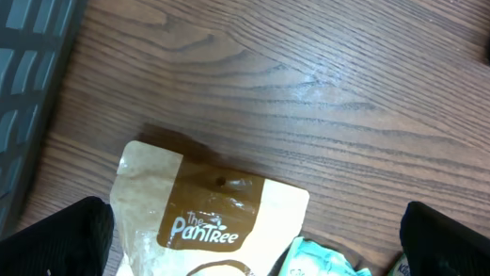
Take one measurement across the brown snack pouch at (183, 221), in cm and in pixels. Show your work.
Actual span ≈ 14.2 cm
Opposite edges: (110, 201), (283, 250)
Apparent span = √((283 - 110)² + (250 - 201)²) = 180 px
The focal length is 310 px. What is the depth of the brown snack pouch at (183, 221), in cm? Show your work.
Distance from the camera = focal length · actual span / apparent span = 310 · 14.2 / 180 = 24.5 cm
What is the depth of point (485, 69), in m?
0.263
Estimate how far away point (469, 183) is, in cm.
27.3
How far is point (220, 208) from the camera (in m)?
0.231
